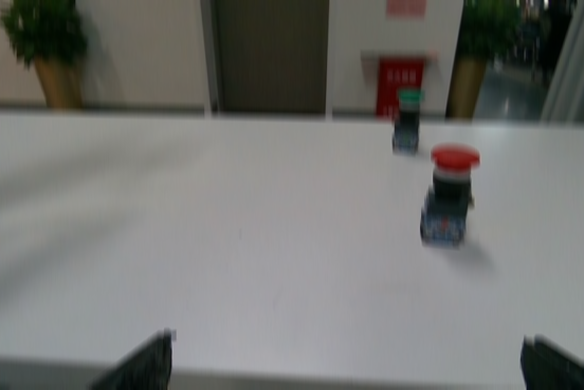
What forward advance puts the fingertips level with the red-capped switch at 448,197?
25.0 cm.
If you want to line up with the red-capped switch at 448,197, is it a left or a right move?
Right.
